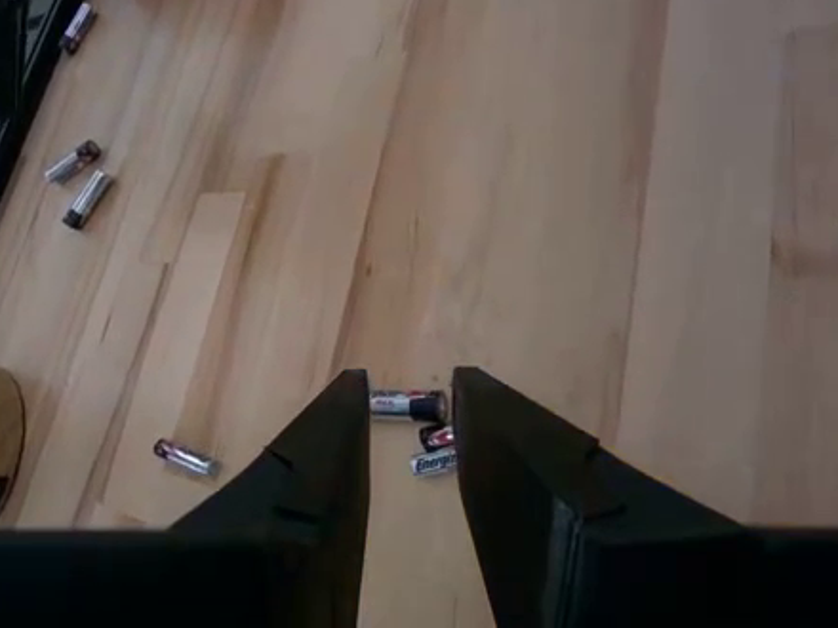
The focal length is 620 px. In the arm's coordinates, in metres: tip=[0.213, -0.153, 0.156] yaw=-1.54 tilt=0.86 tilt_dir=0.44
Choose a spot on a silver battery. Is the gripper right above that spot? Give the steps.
Silver battery: pixel (98, 187)
Going straight down, the gripper lands at: (549, 491)
Gap right in the picture ≈ -0.298 m
Gap up in the picture ≈ 0.235 m
Picture right, in the arm's axes = (cos(yaw), sin(yaw)) = (cos(-1.54), sin(-1.54)) = (0.031, -1.000)
Picture up, in the arm's axes = (-sin(yaw), cos(yaw)) = (1.000, 0.031)
Move = gap right × picture right + gap up × picture up = -0.298 × (0.031, -1.000) + 0.235 × (1.000, 0.031) = (0.226, 0.305) m
Target = tip + move = (0.213, -0.153) + (0.226, 0.305) = (0.439, 0.152) m
Distance to move = √(0.226² + 0.305²) = 0.380 m
Lined up (within 0.02 m)? 0.380 ≥ 0.02, so no
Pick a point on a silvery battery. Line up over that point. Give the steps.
Silvery battery: pixel (437, 463)
Going straight down, the gripper lands at: (549, 491)
Gap right in the picture ≈ -0.045 m
Gap up in the picture ≈ 0.013 m
Picture right, in the arm's axes = (cos(yaw), sin(yaw)) = (cos(-1.54), sin(-1.54)) = (0.031, -1.000)
Picture up, in the arm's axes = (-sin(yaw), cos(yaw)) = (1.000, 0.031)
Move = gap right × picture right + gap up × picture up = -0.045 × (0.031, -1.000) + 0.013 × (1.000, 0.031) = (0.012, 0.045) m
Target = tip + move = (0.213, -0.153) + (0.012, 0.045) = (0.225, -0.108) m
Distance to move = √(0.012² + 0.045²) = 0.047 m
Lined up before the move (within 0.02 m)? 0.047 ≥ 0.02, so no
